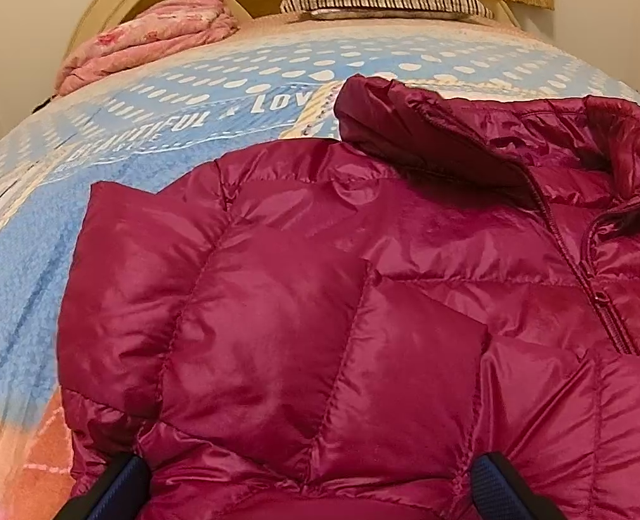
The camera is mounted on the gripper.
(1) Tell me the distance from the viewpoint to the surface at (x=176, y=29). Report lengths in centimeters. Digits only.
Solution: 92.9
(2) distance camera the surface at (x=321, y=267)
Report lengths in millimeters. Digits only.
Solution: 114
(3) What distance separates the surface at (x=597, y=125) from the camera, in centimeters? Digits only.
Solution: 21.4
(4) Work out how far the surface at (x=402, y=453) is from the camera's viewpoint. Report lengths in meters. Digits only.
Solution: 0.087
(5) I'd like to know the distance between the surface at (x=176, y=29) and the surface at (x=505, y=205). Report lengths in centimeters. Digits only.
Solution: 111.0
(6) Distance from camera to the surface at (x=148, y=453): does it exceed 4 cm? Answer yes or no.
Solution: Yes
